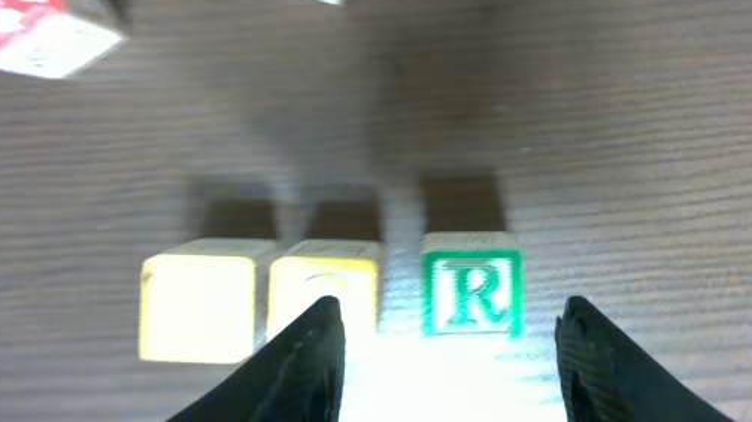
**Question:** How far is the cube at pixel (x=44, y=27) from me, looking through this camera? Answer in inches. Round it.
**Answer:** about 5 in

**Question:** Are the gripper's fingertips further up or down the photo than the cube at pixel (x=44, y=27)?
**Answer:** down

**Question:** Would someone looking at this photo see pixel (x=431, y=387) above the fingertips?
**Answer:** no

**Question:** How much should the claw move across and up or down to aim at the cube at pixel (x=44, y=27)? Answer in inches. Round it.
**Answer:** left by 5 in, then up by 2 in

